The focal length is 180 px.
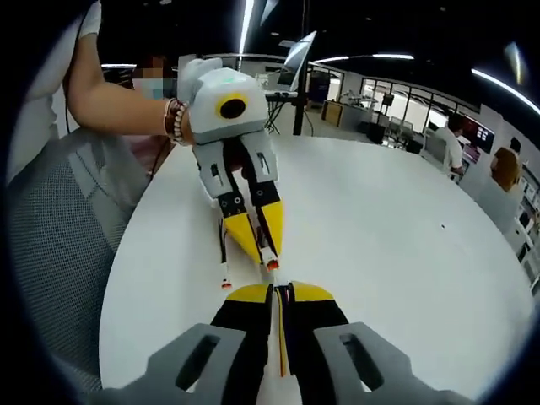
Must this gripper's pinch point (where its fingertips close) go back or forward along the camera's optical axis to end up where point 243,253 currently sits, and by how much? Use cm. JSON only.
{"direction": "forward", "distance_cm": 6.8}

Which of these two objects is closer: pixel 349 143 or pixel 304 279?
pixel 304 279

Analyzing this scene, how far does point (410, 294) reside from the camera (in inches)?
6.12

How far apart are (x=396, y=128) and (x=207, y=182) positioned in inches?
214.04

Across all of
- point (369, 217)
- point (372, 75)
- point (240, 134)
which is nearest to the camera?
point (240, 134)

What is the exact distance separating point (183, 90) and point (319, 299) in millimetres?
196

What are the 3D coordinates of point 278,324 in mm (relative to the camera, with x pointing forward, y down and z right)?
(139, 110, 2)

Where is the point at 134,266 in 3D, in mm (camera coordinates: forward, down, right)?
(153, 73, -170)

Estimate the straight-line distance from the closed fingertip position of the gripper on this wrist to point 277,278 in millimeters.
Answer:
53

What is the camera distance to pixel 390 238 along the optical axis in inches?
9.17

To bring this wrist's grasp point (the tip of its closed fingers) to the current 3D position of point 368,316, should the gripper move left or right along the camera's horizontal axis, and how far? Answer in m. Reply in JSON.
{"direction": "right", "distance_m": 0.083}

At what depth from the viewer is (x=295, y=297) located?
0.09 m

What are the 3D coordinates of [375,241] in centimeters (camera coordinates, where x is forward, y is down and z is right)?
(22.6, 5.2, 14.1)

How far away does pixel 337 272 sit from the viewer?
0.18 metres

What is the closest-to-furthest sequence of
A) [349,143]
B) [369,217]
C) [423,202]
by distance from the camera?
[369,217] → [423,202] → [349,143]

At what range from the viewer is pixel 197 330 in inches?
2.10

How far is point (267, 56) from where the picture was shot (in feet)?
14.24

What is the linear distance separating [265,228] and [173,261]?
11.5cm

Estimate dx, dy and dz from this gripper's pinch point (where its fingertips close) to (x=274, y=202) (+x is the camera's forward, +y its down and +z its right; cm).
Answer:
(3.9, -5.8, -1.3)

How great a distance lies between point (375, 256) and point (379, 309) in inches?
3.04

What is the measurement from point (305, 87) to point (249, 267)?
73.4 centimetres

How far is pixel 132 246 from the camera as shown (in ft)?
0.57

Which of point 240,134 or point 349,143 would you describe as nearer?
point 240,134

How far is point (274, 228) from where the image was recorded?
16.2cm

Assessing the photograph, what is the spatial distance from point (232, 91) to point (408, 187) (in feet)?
1.58

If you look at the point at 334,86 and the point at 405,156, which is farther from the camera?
the point at 334,86

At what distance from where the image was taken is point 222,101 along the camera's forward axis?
0.411 feet
